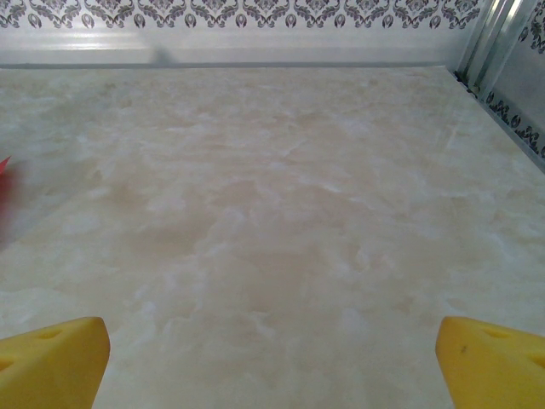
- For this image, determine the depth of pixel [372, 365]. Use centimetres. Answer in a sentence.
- In this image, the depth of pixel [372, 365] is roughly 16.8 cm.
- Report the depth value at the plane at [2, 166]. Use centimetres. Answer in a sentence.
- In this image, the depth of the plane at [2, 166] is roughly 24.9 cm.
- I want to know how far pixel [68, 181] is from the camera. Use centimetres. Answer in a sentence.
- In camera coordinates, pixel [68, 181] has a depth of 25.8 cm.
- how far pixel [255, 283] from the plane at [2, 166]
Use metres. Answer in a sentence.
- The estimated distance from the plane at [2, 166] to pixel [255, 283] is 0.213 m.
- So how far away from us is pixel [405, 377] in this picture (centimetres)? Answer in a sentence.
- Seen from the camera, pixel [405, 377] lies at a depth of 16.4 cm.
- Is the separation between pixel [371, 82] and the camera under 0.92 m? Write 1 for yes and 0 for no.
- 1
